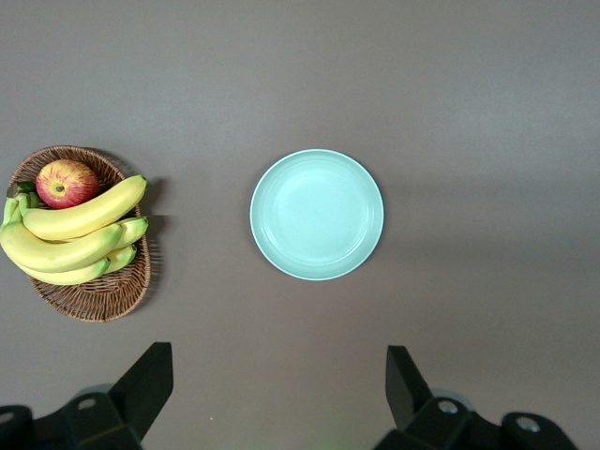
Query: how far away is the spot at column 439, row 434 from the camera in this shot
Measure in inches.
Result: The camera is separated from the spot at column 439, row 434 by 3.6 in.
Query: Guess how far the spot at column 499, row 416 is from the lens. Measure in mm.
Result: Seen from the camera, the spot at column 499, row 416 lies at a depth of 629 mm.
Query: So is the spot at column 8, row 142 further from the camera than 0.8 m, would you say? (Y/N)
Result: N.
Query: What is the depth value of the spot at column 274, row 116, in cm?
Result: The spot at column 274, row 116 is at a depth of 53.7 cm.
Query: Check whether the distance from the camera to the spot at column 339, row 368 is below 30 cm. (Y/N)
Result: N.
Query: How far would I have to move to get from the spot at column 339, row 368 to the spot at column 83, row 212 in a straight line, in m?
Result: The real-world distance between the spot at column 339, row 368 and the spot at column 83, row 212 is approximately 0.465 m.
